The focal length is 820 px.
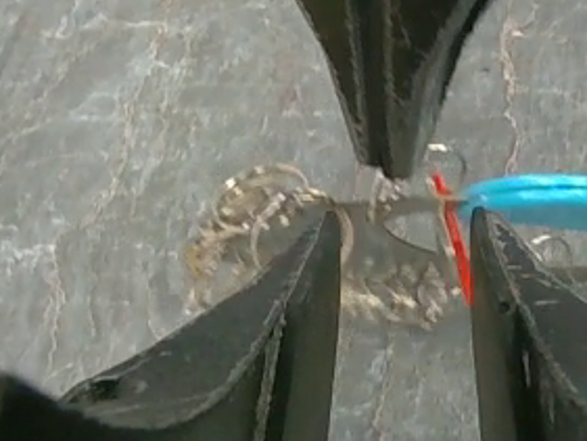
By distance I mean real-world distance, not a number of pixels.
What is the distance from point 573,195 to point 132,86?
30.4cm

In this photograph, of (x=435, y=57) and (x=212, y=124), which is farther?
(x=212, y=124)

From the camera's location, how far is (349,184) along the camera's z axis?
0.365 m

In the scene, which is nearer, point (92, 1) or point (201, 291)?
point (201, 291)

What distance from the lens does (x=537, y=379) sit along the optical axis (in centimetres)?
8.2

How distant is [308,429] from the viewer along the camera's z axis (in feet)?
0.355

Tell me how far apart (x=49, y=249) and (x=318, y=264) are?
28.5 cm

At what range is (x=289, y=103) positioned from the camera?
401mm

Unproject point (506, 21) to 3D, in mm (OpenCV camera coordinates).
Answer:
(107, -100, 398)

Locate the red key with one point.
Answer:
[454, 233]

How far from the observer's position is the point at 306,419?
105 millimetres

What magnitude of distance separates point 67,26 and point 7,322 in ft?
0.614

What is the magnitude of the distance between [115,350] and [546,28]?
0.247 metres

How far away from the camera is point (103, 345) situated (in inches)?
13.74

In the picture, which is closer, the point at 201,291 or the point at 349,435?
the point at 349,435

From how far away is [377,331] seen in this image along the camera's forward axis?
32.2cm

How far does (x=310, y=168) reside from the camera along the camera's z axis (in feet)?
1.231

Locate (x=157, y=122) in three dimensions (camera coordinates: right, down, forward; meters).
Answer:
(-0.066, -0.049, 0.415)
